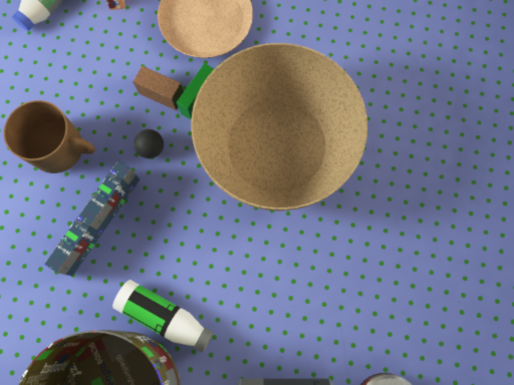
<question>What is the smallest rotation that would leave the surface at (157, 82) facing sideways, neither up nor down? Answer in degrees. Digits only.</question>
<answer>90</answer>
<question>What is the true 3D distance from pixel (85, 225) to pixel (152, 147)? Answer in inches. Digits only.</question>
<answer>6</answer>
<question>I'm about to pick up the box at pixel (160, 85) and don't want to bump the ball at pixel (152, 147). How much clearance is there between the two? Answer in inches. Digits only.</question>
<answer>2</answer>
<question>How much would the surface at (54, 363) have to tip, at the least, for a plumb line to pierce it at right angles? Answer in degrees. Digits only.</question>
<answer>88</answer>
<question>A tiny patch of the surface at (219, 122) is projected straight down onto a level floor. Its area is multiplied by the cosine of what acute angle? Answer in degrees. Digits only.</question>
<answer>54</answer>
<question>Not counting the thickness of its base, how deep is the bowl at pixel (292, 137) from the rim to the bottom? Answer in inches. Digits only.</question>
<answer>4</answer>
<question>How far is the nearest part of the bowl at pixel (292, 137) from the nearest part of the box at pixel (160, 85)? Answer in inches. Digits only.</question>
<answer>2</answer>
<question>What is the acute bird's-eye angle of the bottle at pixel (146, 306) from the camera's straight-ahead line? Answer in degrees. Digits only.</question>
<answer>61</answer>
